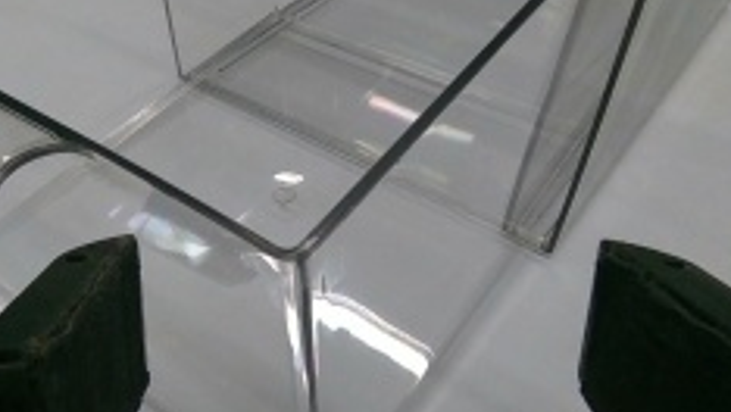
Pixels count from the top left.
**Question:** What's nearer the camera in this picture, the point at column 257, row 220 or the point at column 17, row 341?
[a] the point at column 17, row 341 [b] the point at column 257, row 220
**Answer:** a

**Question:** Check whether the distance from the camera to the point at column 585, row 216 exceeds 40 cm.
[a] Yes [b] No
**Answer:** b

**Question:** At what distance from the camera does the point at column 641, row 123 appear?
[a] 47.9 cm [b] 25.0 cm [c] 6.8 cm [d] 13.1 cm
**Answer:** b

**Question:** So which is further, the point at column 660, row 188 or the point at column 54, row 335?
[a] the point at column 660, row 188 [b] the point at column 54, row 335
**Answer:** a

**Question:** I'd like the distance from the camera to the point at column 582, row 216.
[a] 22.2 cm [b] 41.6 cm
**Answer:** a

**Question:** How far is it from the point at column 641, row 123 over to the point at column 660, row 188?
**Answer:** 2.9 cm.

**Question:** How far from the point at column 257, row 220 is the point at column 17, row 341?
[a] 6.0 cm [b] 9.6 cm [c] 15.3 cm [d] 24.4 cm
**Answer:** c

